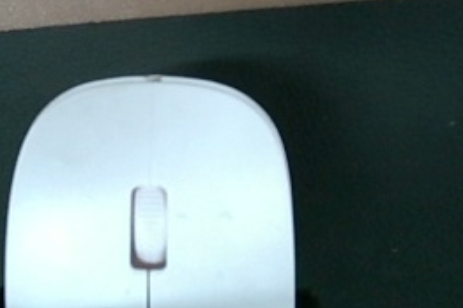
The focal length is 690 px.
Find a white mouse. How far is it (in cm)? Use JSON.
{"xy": [151, 239], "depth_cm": 13.1}
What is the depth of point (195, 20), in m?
0.177
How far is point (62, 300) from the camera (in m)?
0.132
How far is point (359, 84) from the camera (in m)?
0.175
